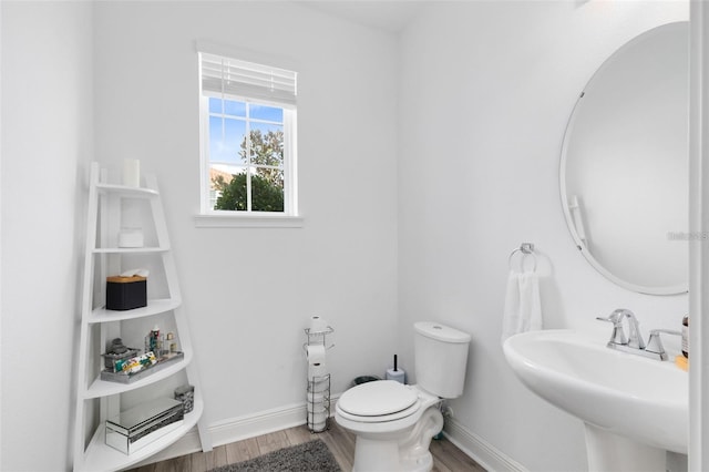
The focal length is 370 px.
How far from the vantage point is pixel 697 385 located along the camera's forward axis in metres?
0.35

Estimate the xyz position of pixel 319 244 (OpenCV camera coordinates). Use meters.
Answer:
(-0.22, 0.05, 2.35)

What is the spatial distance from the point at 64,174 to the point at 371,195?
1656 millimetres

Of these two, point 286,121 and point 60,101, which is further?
point 286,121

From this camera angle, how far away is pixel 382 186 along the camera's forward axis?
100 inches

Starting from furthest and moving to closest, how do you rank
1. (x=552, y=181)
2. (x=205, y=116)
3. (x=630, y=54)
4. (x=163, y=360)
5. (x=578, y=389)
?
1. (x=205, y=116)
2. (x=163, y=360)
3. (x=552, y=181)
4. (x=630, y=54)
5. (x=578, y=389)

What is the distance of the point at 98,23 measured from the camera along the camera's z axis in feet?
5.95

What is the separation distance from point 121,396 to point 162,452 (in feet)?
1.24

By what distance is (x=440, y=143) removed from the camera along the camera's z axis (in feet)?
7.09

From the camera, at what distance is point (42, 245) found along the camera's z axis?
1208 mm

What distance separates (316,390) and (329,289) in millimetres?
618

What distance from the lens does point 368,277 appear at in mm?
2506

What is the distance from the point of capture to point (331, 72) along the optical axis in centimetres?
239

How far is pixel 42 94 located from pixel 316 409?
1.98 m

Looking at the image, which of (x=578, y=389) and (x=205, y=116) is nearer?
(x=578, y=389)

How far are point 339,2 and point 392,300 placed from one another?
1.96 m

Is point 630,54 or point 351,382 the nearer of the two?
point 630,54

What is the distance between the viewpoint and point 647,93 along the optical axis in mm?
1211

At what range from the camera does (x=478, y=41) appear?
74.5 inches

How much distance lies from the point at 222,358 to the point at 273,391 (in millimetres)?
380

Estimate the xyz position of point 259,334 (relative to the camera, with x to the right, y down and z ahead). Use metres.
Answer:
(-0.56, 0.58, 2.18)

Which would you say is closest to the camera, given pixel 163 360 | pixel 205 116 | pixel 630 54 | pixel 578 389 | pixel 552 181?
pixel 578 389

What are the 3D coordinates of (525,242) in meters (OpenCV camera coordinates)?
(0.76, 0.03, 1.63)
